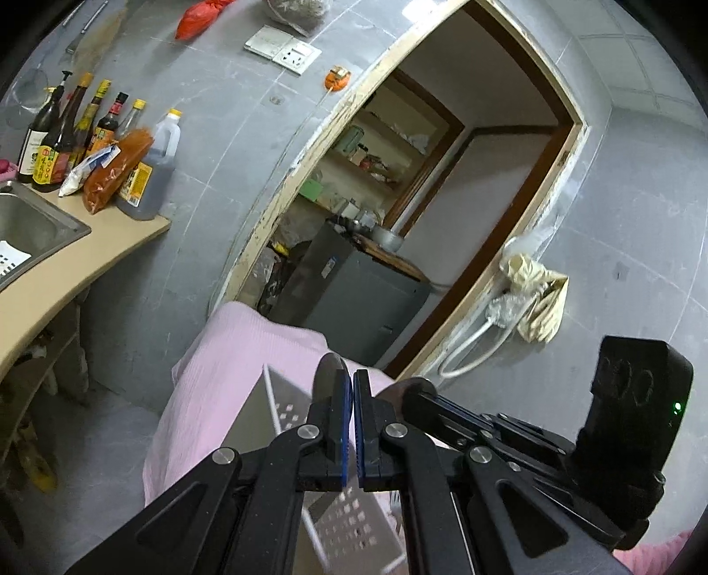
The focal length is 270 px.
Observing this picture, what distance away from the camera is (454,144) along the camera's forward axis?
1.670m

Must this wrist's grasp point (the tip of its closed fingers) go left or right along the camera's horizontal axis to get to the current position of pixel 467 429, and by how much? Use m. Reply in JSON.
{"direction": "right", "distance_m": 0.061}

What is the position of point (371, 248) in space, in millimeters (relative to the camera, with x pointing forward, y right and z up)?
(1167, 95, 259)

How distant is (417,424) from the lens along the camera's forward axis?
0.136 meters

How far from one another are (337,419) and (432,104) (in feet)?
7.175

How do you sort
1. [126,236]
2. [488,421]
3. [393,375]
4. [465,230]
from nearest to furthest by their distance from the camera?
[488,421] < [126,236] < [393,375] < [465,230]

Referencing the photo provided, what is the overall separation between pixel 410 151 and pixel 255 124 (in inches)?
64.20

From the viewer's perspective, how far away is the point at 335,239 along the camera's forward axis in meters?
1.258

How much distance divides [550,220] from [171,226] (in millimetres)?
1210

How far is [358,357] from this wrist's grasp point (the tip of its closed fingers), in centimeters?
125.2

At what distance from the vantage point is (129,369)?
0.689 m

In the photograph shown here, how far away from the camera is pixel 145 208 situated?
0.440m

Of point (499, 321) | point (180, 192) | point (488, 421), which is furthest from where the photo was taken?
point (499, 321)

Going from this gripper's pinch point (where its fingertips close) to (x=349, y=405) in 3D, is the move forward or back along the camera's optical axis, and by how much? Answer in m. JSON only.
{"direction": "back", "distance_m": 0.028}

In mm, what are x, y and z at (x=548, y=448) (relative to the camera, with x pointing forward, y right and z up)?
(120, 124, -88)

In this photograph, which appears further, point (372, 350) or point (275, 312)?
point (275, 312)

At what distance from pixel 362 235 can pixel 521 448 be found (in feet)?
4.400

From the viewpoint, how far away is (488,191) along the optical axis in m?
1.246

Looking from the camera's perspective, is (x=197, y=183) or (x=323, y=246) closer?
(x=197, y=183)

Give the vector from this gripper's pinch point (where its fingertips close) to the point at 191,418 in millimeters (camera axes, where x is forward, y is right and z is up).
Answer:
(106, -168, -83)

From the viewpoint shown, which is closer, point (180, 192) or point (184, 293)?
point (180, 192)

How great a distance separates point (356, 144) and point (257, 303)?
4.223ft

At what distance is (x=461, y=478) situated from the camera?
0.064 metres

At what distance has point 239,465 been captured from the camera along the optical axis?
0.066m

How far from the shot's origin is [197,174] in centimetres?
50.8

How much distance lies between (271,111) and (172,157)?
244mm

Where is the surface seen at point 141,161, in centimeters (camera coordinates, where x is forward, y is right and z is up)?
(37.9, -43.5, 30.6)
